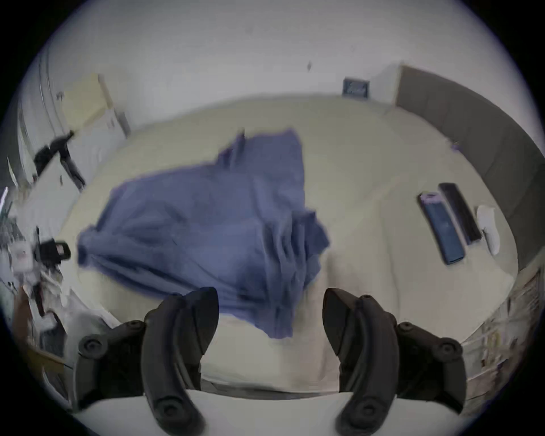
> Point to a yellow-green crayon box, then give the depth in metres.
I don't see a yellow-green crayon box.
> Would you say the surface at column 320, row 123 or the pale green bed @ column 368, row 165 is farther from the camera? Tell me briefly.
The surface at column 320, row 123 lies farther out.
